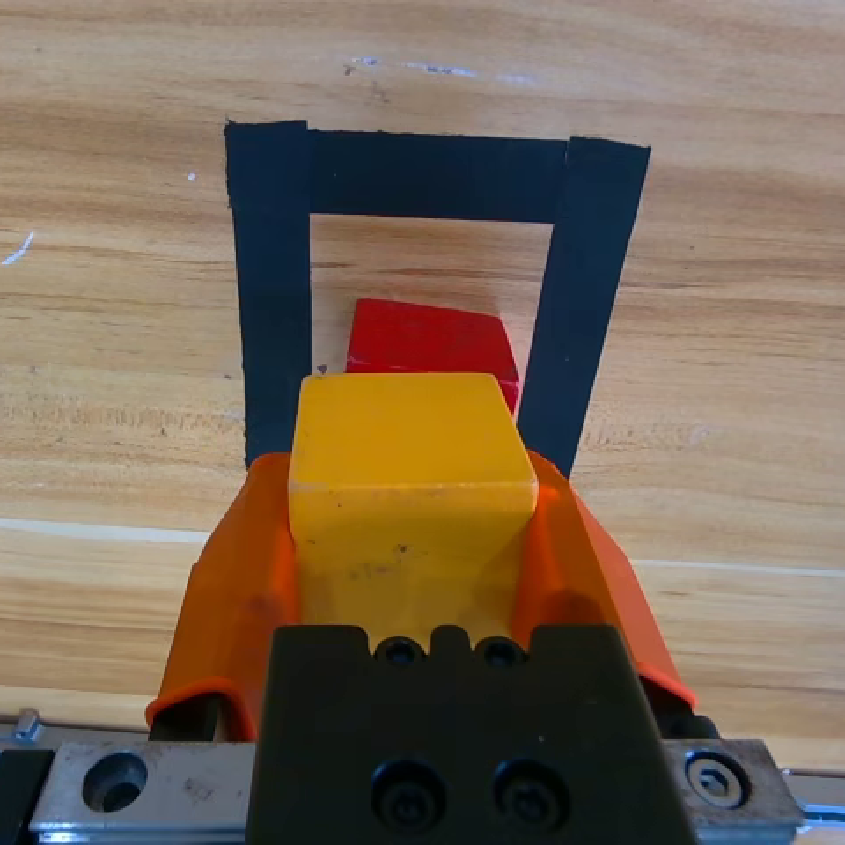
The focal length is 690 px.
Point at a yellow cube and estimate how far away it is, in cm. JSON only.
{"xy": [412, 479], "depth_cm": 11.9}
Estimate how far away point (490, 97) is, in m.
0.160
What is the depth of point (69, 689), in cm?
28.5
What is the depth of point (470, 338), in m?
0.177
